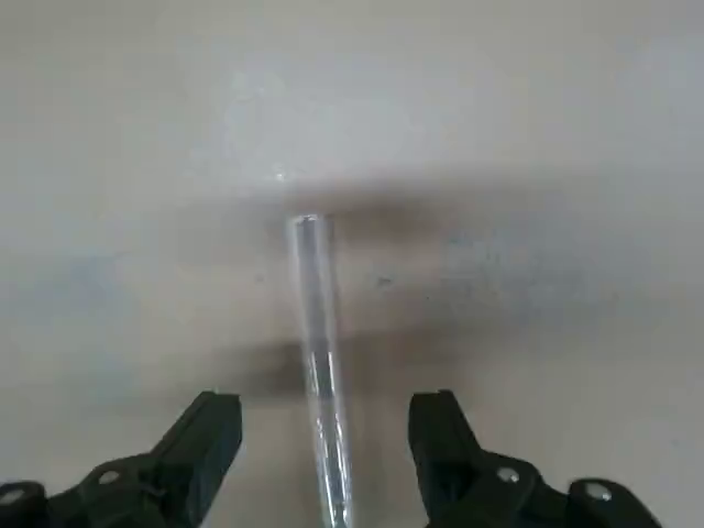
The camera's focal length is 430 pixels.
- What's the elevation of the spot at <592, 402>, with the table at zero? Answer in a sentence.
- Relative to the table, the height of the spot at <592, 402> is 0.000 m.
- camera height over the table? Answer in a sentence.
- The lens's height over the table is 0.203 m.
